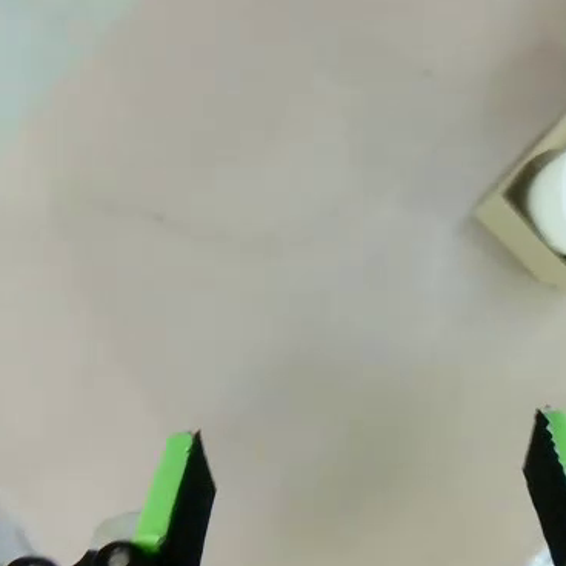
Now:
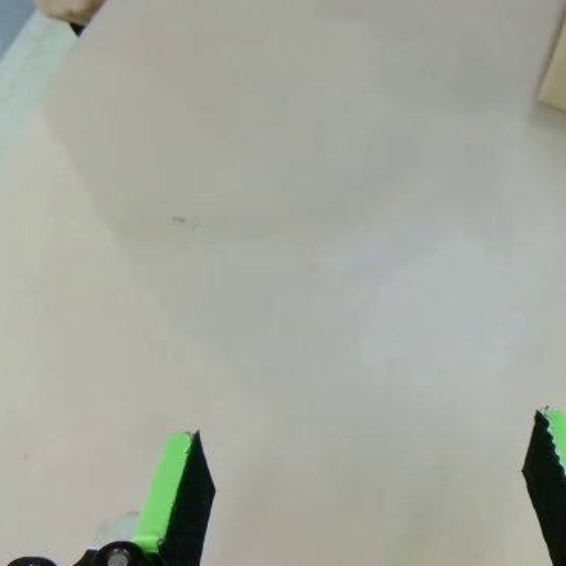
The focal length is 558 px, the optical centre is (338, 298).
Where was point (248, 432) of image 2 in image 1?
[165, 391]
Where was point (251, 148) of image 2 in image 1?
[229, 178]
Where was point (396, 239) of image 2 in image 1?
[311, 292]
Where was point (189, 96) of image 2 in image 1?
[196, 112]
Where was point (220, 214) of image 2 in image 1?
[191, 225]
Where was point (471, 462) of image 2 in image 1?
[308, 466]
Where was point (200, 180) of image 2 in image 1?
[184, 191]
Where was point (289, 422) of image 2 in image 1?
[195, 394]
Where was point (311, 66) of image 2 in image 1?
[299, 121]
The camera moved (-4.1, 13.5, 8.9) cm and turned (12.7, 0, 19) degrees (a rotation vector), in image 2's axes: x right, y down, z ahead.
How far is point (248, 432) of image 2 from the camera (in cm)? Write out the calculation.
Same point in image 1: (165, 391)
Lens distortion: too large to triangulate
Estimated depth: about 33.2 cm
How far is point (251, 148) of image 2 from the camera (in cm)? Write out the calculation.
Same point in image 1: (229, 178)
Lens distortion: small
With the camera's turn undone = (229, 178) rotated by (-12.7, 0, -19) degrees = (218, 342)
Disparity in y = 342 - 148 = 194 px
Pixels from centre = 342 - 298 = 44 px
Depth = (focal length * move down - pixels from centre * move ahead) / disparity = (558 * 13.5 - 44 * 8.9) / 194 = (7533 - 391.6) / 194 = 7141.4 / 194 = 36.8 cm
